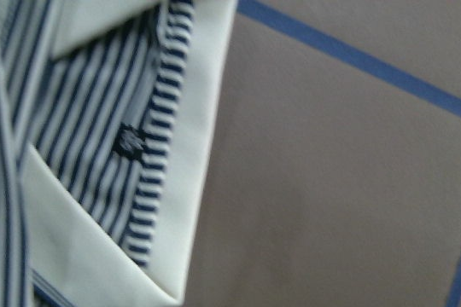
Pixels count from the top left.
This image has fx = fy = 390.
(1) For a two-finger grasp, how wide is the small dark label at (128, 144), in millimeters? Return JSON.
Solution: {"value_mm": 14}
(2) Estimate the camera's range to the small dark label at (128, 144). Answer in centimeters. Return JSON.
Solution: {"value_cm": 20.3}
